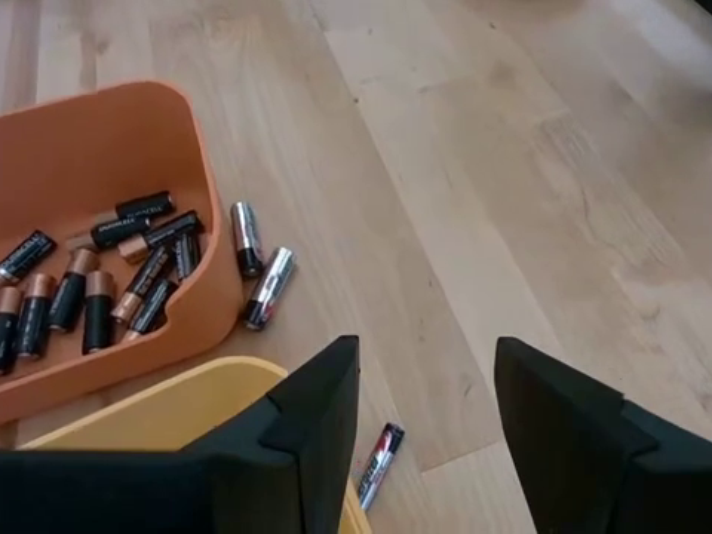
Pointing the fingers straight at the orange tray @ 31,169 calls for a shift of 21.6 cm to the left and 1.3 cm up.
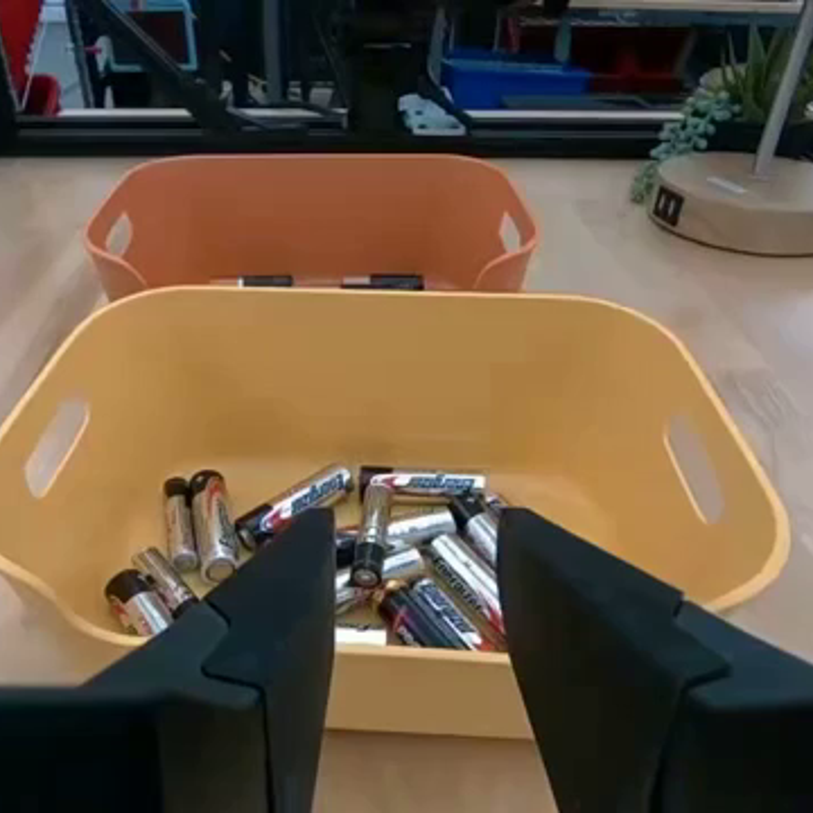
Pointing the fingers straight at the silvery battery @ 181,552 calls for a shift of 7.3 cm to the left and 8.6 cm down.
